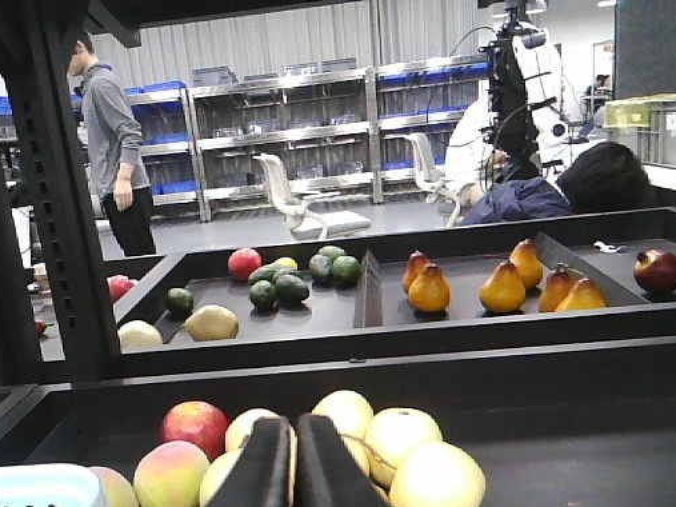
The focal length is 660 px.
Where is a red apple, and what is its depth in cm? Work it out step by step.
Pixel: (659, 270)
Edge pixels: (660, 248), (660, 294)
Span in pixels = 294 - 248 = 46 px
Physical span ≈ 7.8 cm
Distance from the camera = focal length * physical span / span in pixels = 660 * 7.8 / 46 = 111.9 cm
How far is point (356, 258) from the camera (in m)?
1.585
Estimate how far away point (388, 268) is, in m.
1.532
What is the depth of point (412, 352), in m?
0.912
